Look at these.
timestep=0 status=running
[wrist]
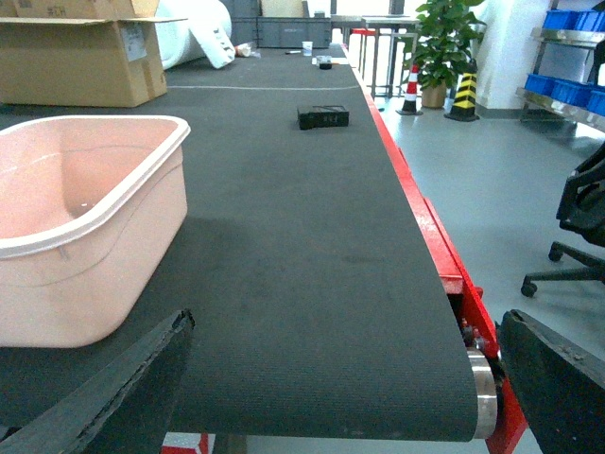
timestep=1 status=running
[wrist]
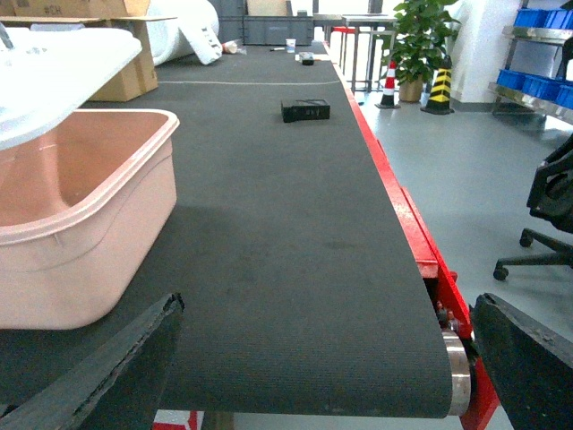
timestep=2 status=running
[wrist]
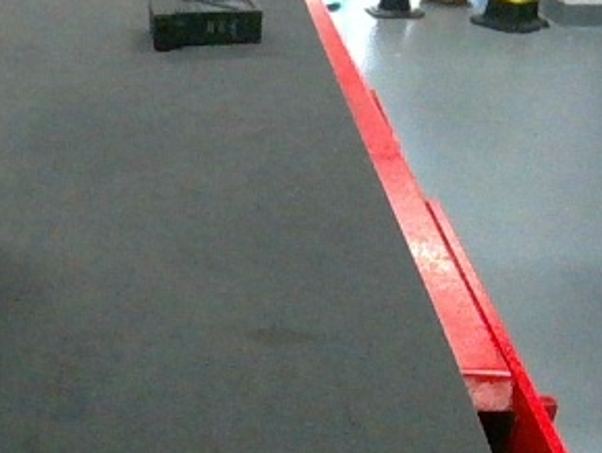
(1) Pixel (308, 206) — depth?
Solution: 65.2 centimetres
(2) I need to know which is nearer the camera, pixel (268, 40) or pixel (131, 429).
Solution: pixel (131, 429)
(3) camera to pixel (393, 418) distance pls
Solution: 43.7 centimetres
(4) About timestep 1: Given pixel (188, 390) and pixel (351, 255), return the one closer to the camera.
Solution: pixel (188, 390)
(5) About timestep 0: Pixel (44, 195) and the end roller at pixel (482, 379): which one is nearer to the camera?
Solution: the end roller at pixel (482, 379)
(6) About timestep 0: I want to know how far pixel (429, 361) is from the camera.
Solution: 36.0 centimetres
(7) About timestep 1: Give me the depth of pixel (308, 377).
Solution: 34.2 centimetres
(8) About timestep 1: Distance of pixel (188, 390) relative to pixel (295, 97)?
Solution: 111.4 centimetres
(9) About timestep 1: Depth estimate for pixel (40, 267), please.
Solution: 29.3 centimetres
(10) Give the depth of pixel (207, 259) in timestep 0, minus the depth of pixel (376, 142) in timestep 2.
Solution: -29.6 centimetres
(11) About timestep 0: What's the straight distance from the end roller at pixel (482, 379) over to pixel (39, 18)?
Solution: 145.0 centimetres
